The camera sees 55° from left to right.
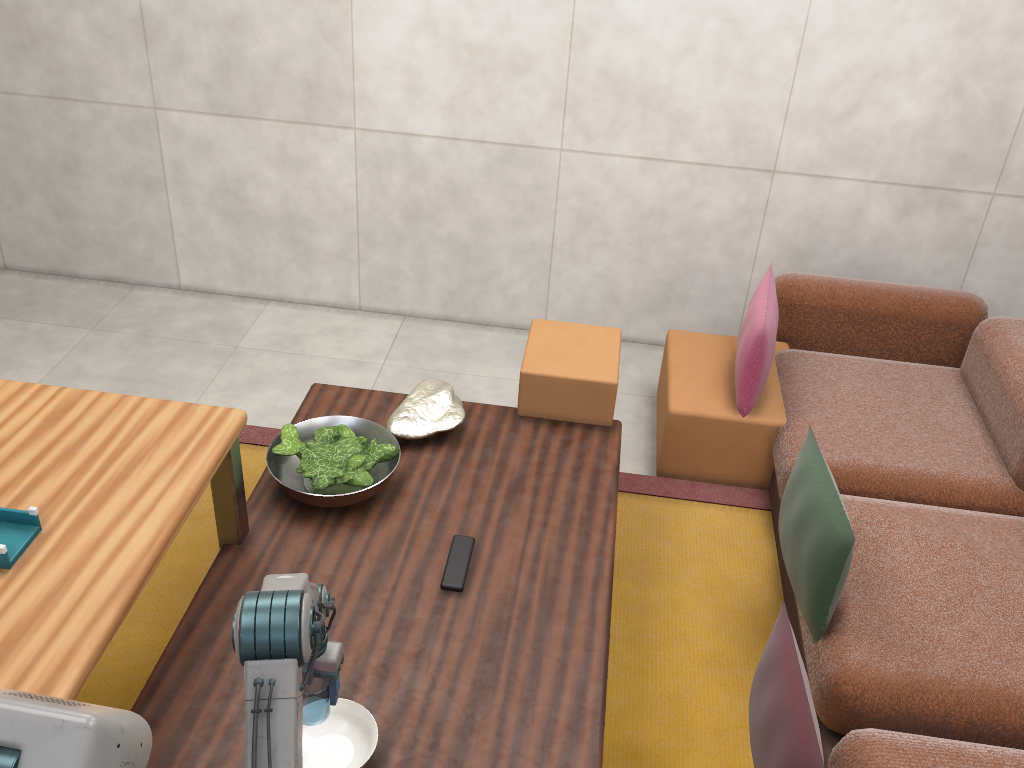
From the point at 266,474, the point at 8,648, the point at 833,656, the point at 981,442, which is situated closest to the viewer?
the point at 8,648

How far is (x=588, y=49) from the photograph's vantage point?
3.487 m

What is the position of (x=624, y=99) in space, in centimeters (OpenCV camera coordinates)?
(41.2, -104.1, 356.6)

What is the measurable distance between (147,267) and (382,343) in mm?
1125

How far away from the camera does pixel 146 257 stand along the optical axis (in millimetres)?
4187

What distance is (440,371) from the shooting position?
3.828 m

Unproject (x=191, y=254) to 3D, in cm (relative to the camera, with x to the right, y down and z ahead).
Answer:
(-136.5, -55.2, 415.1)

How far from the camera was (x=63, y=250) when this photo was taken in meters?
4.222

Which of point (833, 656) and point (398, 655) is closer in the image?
point (398, 655)

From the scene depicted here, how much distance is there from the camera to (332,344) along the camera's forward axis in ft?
12.955

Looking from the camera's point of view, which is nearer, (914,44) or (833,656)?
(833,656)

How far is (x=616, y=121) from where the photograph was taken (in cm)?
361.3

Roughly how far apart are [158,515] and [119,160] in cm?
254.2

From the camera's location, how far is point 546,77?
356.0 centimetres

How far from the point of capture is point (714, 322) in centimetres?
400.7

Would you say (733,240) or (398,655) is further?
(733,240)

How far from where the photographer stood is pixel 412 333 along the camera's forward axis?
159.86 inches

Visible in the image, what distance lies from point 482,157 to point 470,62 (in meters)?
0.360

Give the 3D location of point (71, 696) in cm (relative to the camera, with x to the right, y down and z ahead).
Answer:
(-69.9, 49.6, 154.6)

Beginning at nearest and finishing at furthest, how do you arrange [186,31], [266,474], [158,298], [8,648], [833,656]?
[8,648]
[833,656]
[266,474]
[186,31]
[158,298]

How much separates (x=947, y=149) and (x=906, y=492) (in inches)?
54.42

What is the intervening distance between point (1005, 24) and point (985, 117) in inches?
12.41

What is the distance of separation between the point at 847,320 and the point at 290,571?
7.365 ft
